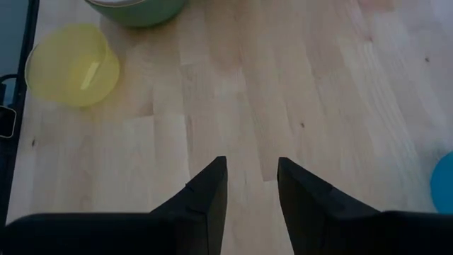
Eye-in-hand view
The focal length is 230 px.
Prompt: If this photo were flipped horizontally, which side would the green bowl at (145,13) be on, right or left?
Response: right

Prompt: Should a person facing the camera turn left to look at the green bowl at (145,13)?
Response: no

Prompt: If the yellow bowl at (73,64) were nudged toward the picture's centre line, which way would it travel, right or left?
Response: right

